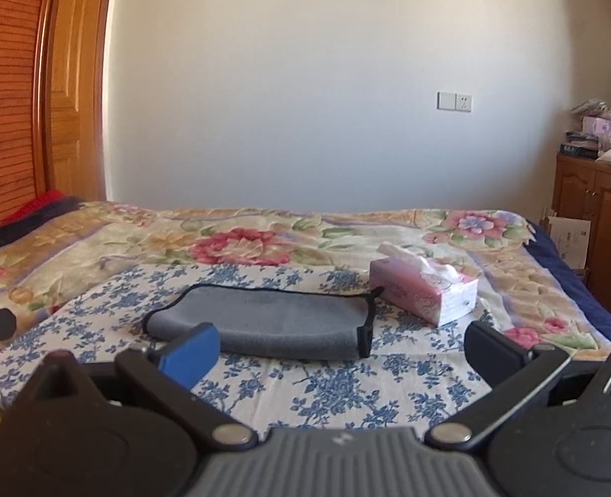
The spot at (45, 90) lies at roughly 0.9 m from the camera.
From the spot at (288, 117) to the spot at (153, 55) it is 0.8 m.
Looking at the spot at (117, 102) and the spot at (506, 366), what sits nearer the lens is the spot at (506, 366).
